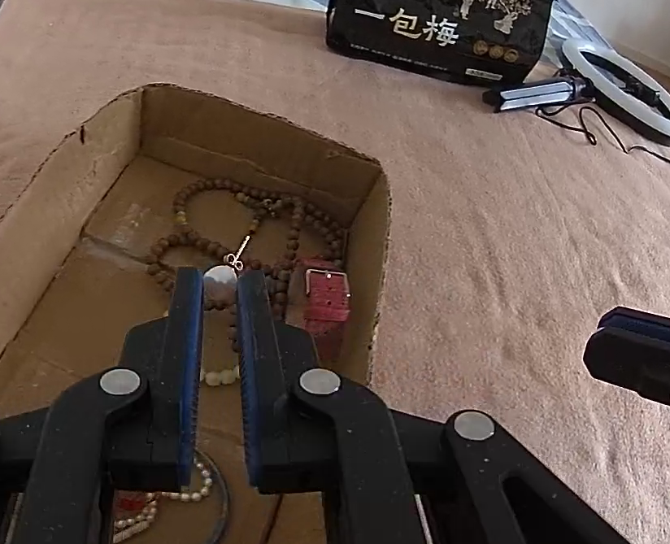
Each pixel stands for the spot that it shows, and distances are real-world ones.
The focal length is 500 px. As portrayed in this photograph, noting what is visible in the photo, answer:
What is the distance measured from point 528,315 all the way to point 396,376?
0.398 ft

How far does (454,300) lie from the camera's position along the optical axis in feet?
1.081

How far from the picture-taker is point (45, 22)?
1.200ft

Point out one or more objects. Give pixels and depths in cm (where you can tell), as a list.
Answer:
- open cardboard box [125,149]: 28.7 cm
- pearl earring [219,276]

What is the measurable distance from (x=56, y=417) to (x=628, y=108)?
70.7 cm

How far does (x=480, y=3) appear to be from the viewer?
0.439m

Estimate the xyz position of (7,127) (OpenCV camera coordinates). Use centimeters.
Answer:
(-23.3, -9.7, 29.2)

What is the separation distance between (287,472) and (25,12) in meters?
0.486

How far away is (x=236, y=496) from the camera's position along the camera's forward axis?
215mm

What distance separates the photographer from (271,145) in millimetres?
296

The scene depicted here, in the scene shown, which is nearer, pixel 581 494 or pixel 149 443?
pixel 149 443

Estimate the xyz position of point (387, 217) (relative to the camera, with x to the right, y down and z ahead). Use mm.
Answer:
(28, -28, 265)

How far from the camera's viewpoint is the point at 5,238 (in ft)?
0.630

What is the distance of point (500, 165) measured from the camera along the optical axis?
43.6cm

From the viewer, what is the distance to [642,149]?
0.561m

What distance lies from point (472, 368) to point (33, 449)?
0.888 ft

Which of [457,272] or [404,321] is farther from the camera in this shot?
[457,272]

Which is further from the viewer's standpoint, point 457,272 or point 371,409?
point 457,272
